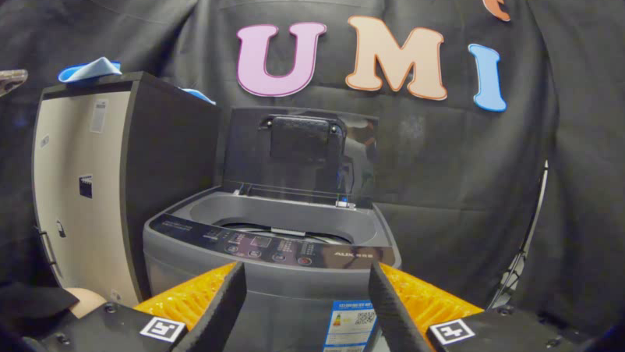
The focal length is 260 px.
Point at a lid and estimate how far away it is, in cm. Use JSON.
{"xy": [301, 150], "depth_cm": 55.3}
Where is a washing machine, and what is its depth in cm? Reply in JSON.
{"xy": [288, 218], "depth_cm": 49.4}
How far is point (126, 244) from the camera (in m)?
0.257
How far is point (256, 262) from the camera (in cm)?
23.9
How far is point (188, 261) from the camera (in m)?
0.246
